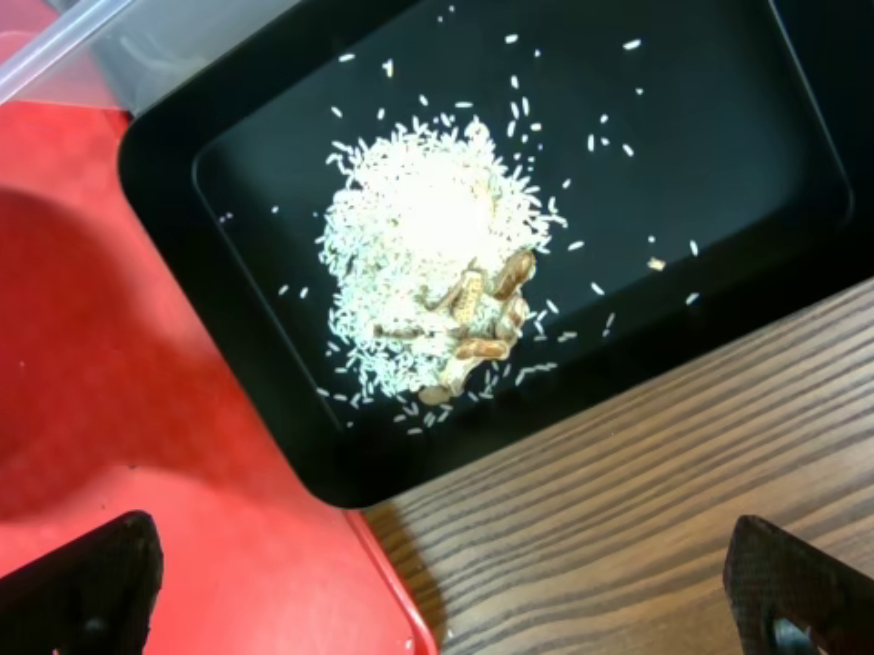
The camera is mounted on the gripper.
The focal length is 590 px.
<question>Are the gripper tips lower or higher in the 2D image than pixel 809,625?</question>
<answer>higher</answer>
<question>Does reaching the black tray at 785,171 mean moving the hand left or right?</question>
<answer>right</answer>
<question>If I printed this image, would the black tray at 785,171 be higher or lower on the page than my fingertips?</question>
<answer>higher</answer>
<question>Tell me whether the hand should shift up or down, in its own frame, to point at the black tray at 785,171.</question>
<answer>up</answer>
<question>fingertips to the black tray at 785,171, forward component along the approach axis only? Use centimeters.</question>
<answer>~17.4 centimetres</answer>
